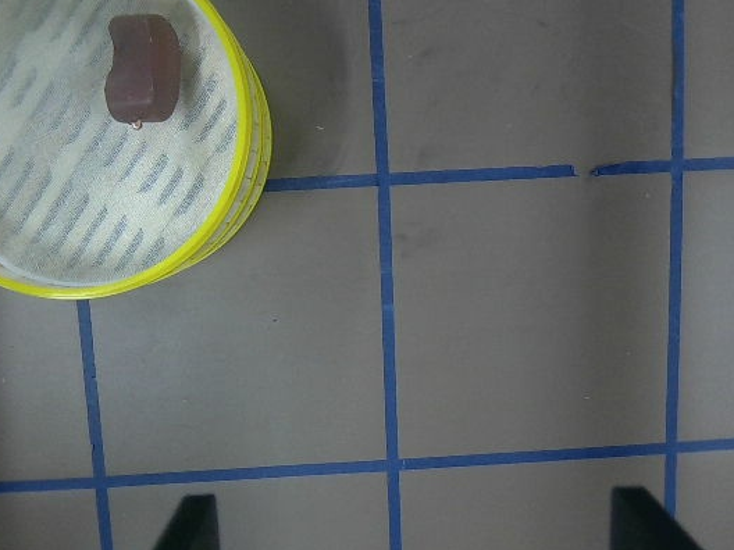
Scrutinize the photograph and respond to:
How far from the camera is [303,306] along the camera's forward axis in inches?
20.44

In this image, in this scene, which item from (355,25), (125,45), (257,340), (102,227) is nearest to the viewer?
(125,45)

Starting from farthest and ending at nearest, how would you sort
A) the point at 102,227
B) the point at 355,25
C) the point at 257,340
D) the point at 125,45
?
1. the point at 257,340
2. the point at 355,25
3. the point at 102,227
4. the point at 125,45

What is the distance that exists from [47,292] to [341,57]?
268 millimetres

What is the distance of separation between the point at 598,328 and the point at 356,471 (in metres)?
0.234

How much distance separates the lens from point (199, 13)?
0.395 metres

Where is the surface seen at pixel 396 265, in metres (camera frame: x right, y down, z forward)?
(0.024, -0.007, 0.517)

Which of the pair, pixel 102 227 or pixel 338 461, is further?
pixel 338 461

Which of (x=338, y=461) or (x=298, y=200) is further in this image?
(x=338, y=461)

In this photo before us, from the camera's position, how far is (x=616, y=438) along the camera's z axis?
54.5cm

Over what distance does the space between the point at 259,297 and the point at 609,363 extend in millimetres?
294

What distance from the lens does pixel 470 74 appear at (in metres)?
0.495

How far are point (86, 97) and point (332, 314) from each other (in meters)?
0.239

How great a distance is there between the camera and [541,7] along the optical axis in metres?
0.489

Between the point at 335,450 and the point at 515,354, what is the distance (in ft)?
0.554

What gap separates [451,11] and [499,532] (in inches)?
16.98

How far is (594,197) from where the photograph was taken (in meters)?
0.513

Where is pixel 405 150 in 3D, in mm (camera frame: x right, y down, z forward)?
(30, -98, 503)

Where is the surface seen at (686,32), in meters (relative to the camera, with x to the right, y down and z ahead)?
(0.248, -0.189, 0.495)

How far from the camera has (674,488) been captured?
1.818ft

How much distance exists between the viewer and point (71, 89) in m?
0.407

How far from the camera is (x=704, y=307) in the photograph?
530 millimetres
